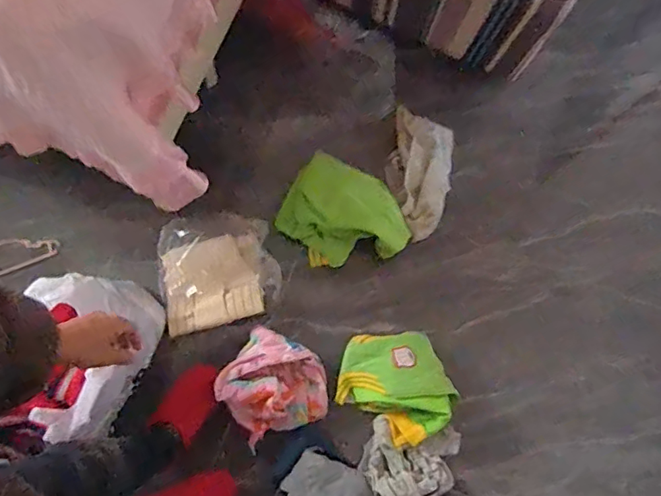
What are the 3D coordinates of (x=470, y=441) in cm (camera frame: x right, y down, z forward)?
(33.0, 45.8, 122.2)

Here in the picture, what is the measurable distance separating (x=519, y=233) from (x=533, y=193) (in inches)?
4.97

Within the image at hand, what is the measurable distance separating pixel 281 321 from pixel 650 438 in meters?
0.93

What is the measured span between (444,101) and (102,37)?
87.0 centimetres

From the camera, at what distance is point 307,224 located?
4.312 feet

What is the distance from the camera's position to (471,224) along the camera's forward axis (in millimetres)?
1359

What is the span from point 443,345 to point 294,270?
41.8 cm

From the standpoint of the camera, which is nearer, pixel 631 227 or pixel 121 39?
pixel 121 39

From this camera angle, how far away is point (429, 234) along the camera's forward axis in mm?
1340

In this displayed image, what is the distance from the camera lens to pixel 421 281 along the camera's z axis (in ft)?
4.36

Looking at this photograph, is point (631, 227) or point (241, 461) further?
point (631, 227)

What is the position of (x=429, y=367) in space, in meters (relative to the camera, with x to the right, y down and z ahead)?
(0.228, 0.273, 1.185)

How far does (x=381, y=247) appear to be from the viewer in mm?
1300

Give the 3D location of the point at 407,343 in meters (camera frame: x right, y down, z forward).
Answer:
(0.181, 0.224, 1.215)

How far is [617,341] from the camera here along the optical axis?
1.28 m

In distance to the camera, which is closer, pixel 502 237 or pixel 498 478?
pixel 498 478

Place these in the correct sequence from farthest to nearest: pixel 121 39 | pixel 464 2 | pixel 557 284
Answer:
1. pixel 557 284
2. pixel 464 2
3. pixel 121 39

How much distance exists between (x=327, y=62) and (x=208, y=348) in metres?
0.83

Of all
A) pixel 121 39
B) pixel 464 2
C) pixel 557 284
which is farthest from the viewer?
pixel 557 284

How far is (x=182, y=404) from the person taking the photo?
1.22 metres

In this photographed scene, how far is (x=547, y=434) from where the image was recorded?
123.3cm

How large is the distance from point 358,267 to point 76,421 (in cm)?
70.4

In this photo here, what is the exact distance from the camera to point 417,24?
1.29 metres
